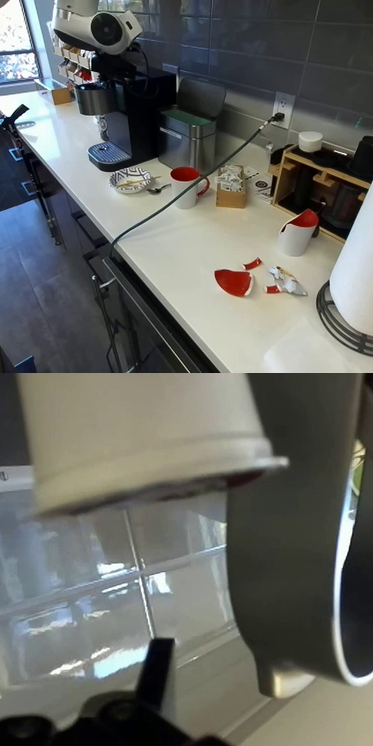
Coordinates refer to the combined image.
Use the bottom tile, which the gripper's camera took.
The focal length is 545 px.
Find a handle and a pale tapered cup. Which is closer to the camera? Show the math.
Handle: at (294, 582), depth ≈ 14.4 cm
Pale tapered cup: at (148, 412), depth ≈ 8.3 cm
Comparison: 8.3 < 14.4
Answer: pale tapered cup
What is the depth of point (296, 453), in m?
0.132
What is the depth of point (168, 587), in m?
0.558
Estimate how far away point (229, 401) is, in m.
0.091
